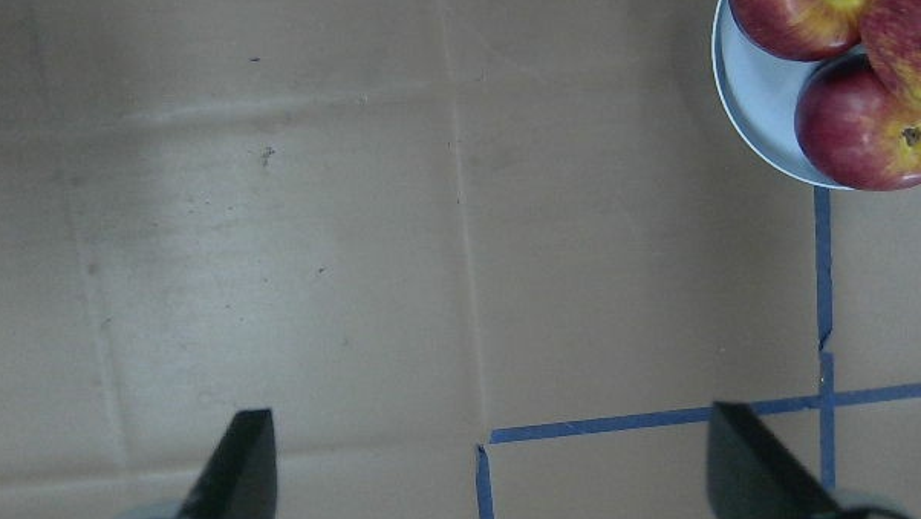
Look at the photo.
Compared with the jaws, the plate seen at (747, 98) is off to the right.
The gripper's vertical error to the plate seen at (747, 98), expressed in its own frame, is 0.07 meters up.
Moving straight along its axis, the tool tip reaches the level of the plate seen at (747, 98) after 0.29 meters.
